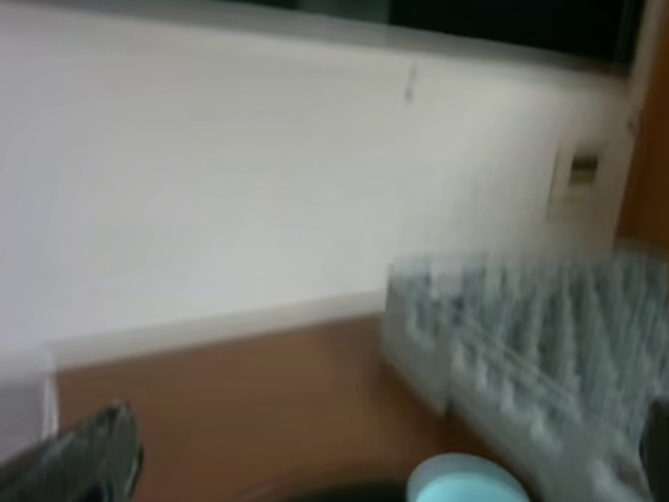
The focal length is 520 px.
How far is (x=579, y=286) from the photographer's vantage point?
0.76 m

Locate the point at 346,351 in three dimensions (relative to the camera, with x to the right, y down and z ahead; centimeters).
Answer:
(1.8, 13.3, 69.0)

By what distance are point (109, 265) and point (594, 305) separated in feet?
2.09

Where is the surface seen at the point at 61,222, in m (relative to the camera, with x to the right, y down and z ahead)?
(-0.288, -0.031, 0.584)

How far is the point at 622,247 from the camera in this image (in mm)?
1049

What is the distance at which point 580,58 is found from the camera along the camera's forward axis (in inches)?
36.07

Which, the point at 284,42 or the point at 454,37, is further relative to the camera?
the point at 454,37

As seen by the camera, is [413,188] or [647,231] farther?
[647,231]

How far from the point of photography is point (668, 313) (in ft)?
2.31

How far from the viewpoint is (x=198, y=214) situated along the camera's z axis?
0.65 m

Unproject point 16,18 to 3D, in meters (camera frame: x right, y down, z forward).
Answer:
(-0.296, -0.219, 0.517)

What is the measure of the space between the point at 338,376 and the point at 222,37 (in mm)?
416

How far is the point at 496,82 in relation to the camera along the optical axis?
80.1 centimetres

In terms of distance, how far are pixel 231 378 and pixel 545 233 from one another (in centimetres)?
64.6

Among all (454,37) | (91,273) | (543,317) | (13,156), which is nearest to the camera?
(13,156)

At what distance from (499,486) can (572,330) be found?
33.3 centimetres

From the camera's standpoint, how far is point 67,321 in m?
0.61

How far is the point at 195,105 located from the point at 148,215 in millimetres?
137

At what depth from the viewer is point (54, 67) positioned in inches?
21.30

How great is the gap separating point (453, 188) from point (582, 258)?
23.3cm

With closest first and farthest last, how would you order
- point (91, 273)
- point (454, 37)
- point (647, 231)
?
point (91, 273), point (454, 37), point (647, 231)

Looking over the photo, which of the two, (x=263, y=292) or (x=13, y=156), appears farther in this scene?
(x=263, y=292)

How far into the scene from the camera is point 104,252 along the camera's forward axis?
0.61m
